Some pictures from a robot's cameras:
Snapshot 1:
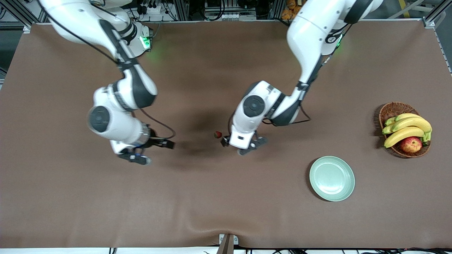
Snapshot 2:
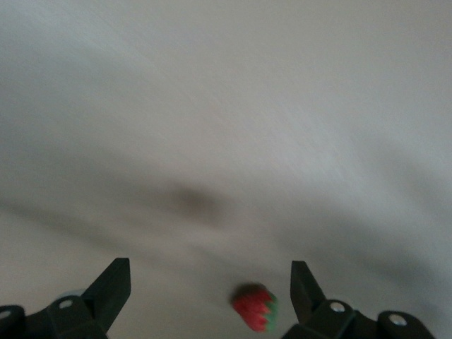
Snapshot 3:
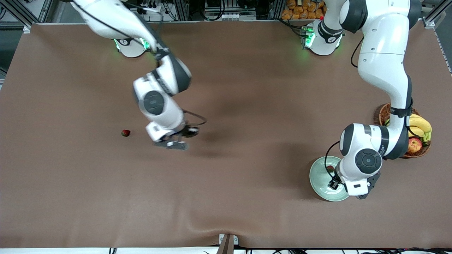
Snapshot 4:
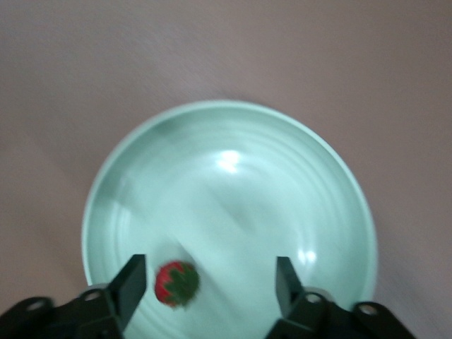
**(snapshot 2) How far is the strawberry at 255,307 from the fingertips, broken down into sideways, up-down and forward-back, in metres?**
Right by 0.033 metres / down by 0.052 metres / forward by 0.052 metres

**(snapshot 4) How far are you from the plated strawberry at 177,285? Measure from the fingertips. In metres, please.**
0.038 metres

